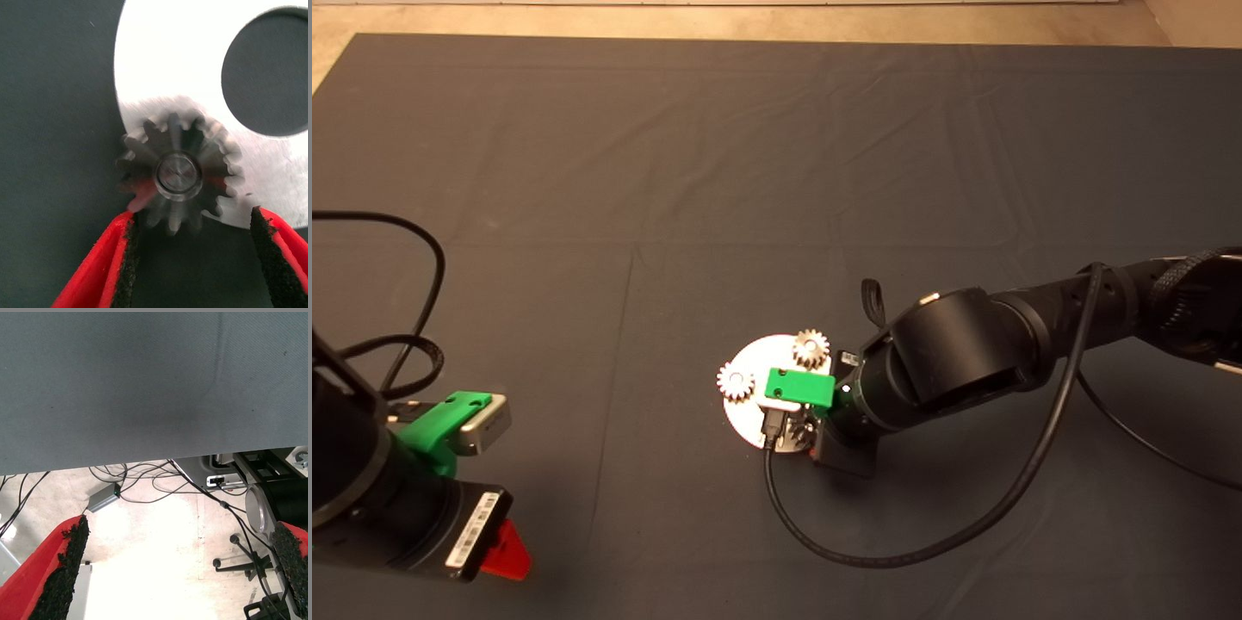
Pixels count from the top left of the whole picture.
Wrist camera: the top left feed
How distant is the planetary gear at (177, 172) from the surface at (15, 244) in millimetres? Roughly is fine.
=> 102 mm
Please tell me whether the planetary gear at (177, 172) or the surface at (299, 218) is farther from the camera.
=> The surface at (299, 218)
Please report the distance between the lens and the surface at (67, 243). Measure in millimetres. Roughly is fine.
=> 129 mm
Tell me the distance from the viewpoint to the surface at (15, 244). Measure in millimetres. Roughly is fine.
=> 132 mm
distance from camera to the surface at (84, 186) in millimetres? Roughly is fine.
=> 122 mm
How far into the scene is the surface at (69, 88), counting from the camera in millimetres? Roughly is fine.
=> 113 mm
Can you estimate how far the surface at (296, 55) is from the surface at (67, 243) in millimetres? Roughly is fine.
=> 139 mm
